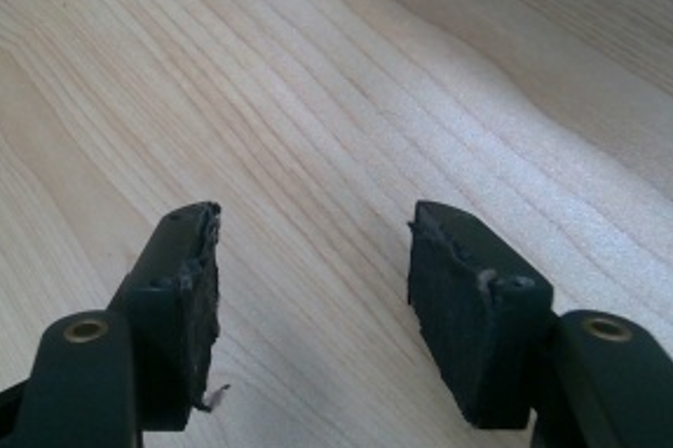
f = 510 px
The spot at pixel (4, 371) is 0 mm above the table.
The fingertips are 24 mm off the table.
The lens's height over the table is 131 mm.
